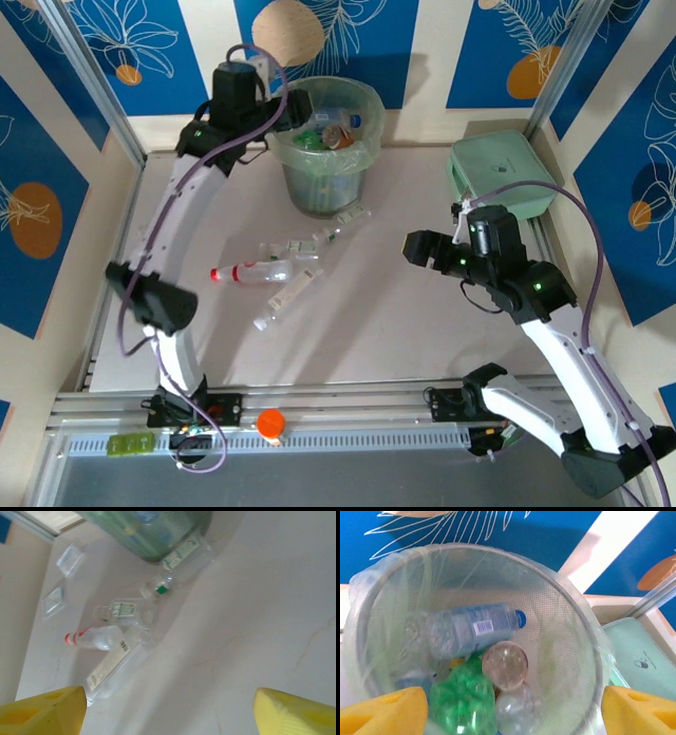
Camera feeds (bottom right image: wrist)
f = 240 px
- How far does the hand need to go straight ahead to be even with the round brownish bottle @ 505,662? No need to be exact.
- Approx. 6 inches.
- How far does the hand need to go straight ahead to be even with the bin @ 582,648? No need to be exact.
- Approx. 7 inches.
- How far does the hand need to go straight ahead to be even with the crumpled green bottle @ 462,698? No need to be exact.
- Approx. 3 inches.
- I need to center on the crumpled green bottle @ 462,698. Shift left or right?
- Left.
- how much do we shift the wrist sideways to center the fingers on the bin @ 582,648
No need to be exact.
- 4 inches to the right.
